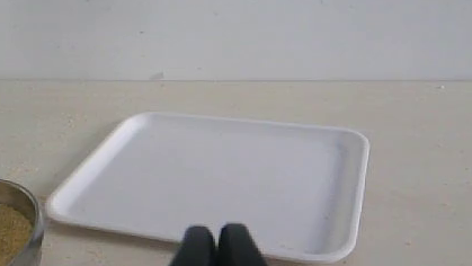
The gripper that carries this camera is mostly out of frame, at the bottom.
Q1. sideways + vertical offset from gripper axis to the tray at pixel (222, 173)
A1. 0.7 cm to the right / 15.8 cm down

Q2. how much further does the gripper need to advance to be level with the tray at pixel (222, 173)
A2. about 36.6 cm

